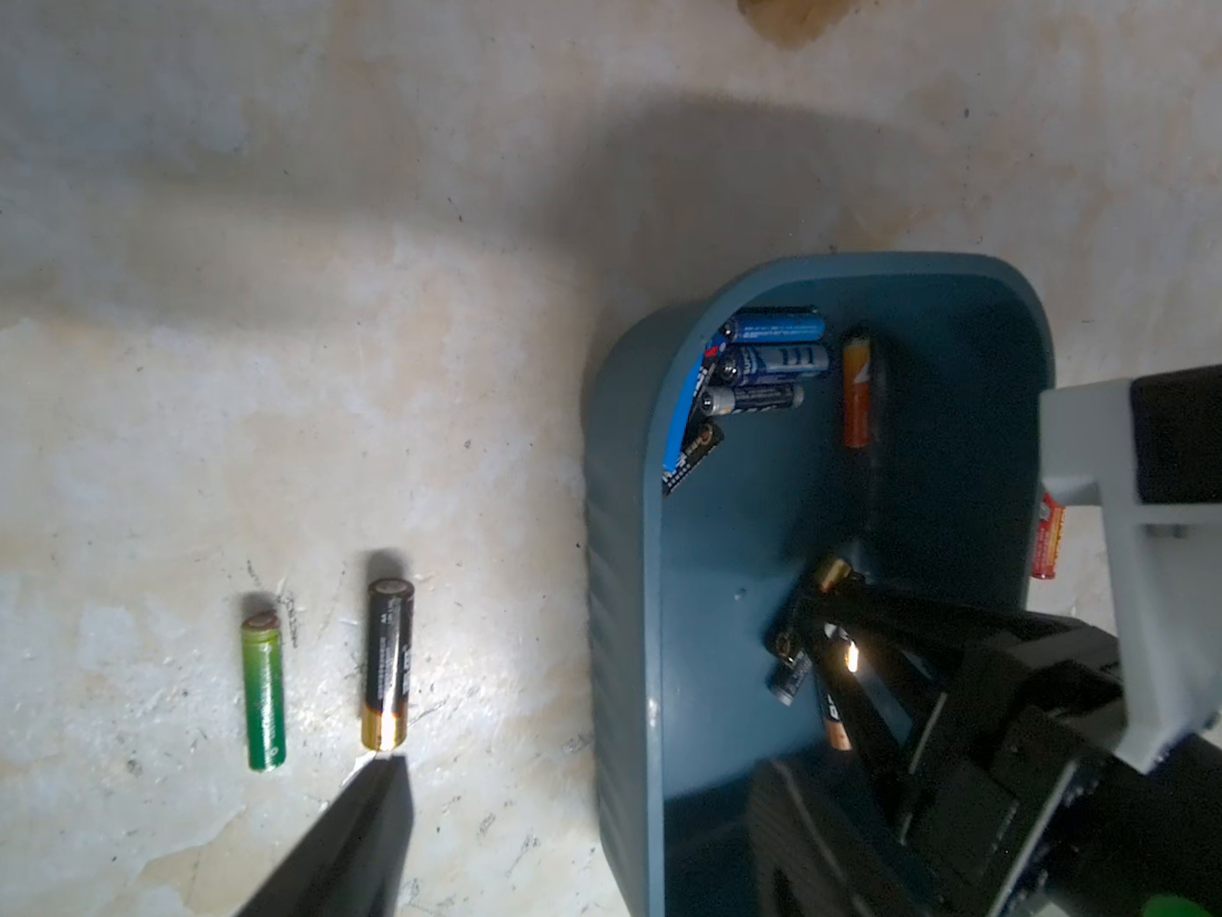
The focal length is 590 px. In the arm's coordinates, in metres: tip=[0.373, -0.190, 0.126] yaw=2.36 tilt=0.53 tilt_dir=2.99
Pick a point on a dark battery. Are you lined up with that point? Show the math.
Dark battery: pixel (387, 591)
Spot straight below the gripper: (453, 563)
Gap right in the image: about -0.021 m
Gap up in the image: about -0.001 m
Image right, in the arm's axes = (cos(yaw), sin(yaw)) = (cos(2.36), sin(2.36)) = (-0.710, 0.704)
Image up, in the arm's axes = (-sin(yaw), cos(yaw)) = (-0.704, -0.710)
Move = gap right * image right + gap up * image up = -0.021 * (-0.710, 0.704) + (-0.001) * (-0.704, -0.710) = (0.016, -0.014) m
Goal = tip + move = (0.373, -0.190) + (0.016, -0.014) = (0.389, -0.204) m
Length of the move = sqrt(0.016^2 + (-0.014)^2) = 0.021 m
Lined up (within 0.02 m)? 0.021 >= 0.02, so no
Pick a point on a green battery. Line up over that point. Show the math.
Green battery: pixel (264, 682)
Spot straight below the gripper: (453, 563)
Gap right in the image: about -0.056 m
Gap up in the image: about -0.022 m
Image right, in the arm's axes = (cos(yaw), sin(yaw)) = (cos(2.36), sin(2.36)) = (-0.710, 0.704)
Image up, in the arm's axes = (-sin(yaw), cos(yaw)) = (-0.704, -0.710)
Move = gap right * image right + gap up * image up = -0.056 * (-0.710, 0.704) + (-0.022) * (-0.704, -0.710) = (0.055, -0.024) m
Goal = tip + move = (0.373, -0.190) + (0.055, -0.024) = (0.428, -0.214) m
Length of the move = sqrt(0.055^2 + (-0.024)^2) = 0.060 m
Lined up before the move (within 0.02 m)? 0.060 >= 0.02, so no
